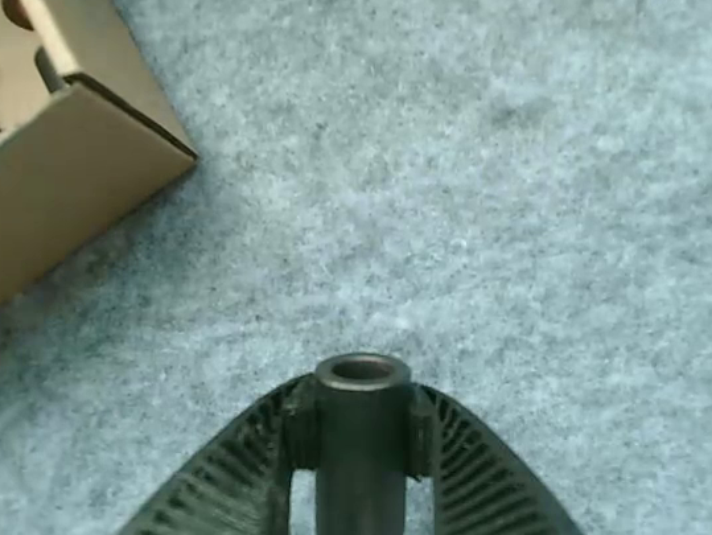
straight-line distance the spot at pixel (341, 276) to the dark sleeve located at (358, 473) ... 6.1 cm
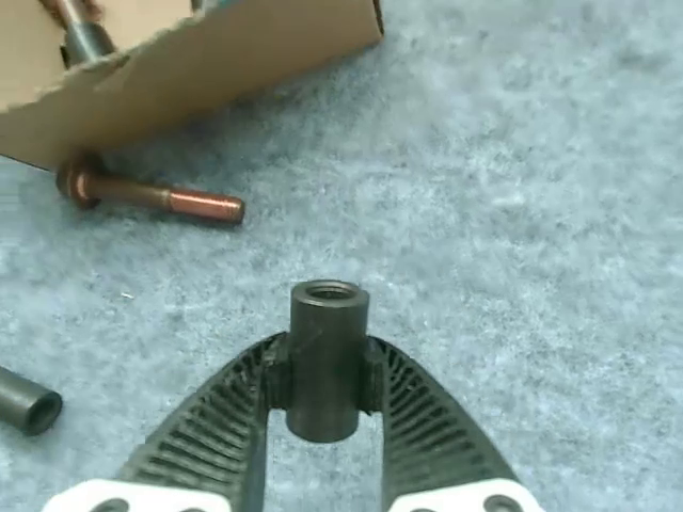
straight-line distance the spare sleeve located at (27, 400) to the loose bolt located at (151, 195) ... 8.9 cm
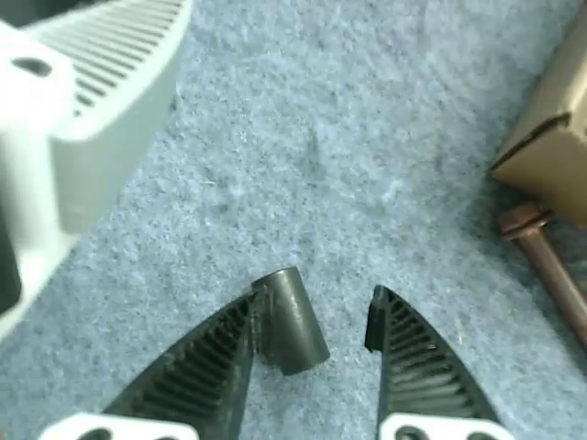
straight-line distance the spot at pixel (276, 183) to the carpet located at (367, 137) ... 4.1 cm
